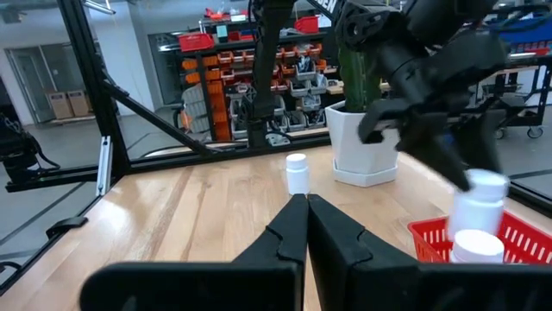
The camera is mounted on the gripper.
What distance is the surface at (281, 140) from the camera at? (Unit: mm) 778
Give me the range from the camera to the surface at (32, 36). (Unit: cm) 438.3
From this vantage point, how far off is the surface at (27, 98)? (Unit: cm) 456.8
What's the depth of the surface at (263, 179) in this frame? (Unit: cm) 60.1
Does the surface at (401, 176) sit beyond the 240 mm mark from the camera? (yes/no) Yes
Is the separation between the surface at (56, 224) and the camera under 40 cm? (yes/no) No
